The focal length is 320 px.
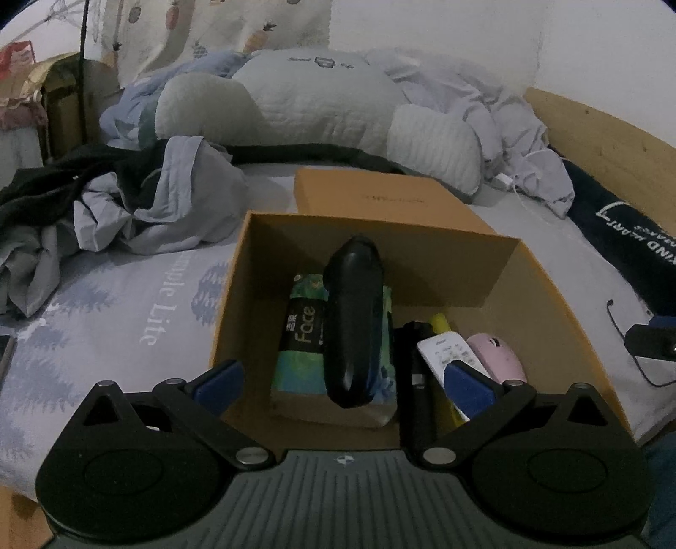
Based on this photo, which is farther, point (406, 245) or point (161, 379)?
point (406, 245)

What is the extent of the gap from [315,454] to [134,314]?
1.111 ft

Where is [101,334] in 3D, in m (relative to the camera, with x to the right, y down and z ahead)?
(-0.276, 0.052, 0.272)

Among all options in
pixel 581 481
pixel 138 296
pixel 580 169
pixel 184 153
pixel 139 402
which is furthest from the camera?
pixel 580 169

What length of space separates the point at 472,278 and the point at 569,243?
1.635ft

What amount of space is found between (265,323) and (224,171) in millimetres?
265

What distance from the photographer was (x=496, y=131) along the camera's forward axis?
852 mm

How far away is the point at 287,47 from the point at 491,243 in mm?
1296

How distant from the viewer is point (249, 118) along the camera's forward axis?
0.575 metres

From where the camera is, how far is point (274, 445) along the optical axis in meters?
0.232

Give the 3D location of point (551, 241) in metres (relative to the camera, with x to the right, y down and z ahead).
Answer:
(0.473, -0.109, 0.617)

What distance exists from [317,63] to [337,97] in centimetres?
13.1

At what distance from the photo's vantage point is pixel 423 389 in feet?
0.870

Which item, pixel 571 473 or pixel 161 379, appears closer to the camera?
pixel 571 473

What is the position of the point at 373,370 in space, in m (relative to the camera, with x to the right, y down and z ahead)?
(0.017, 0.054, 0.204)

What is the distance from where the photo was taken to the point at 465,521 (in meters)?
0.040

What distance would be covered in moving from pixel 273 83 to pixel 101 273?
526mm

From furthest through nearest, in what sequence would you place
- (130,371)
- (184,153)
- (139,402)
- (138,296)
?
(184,153), (138,296), (130,371), (139,402)

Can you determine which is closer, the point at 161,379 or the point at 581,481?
the point at 581,481

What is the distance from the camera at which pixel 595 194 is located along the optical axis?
0.755 m

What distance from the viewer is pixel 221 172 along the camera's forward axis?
42.8cm

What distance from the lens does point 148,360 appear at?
0.263 metres

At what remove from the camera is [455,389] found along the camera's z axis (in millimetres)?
127
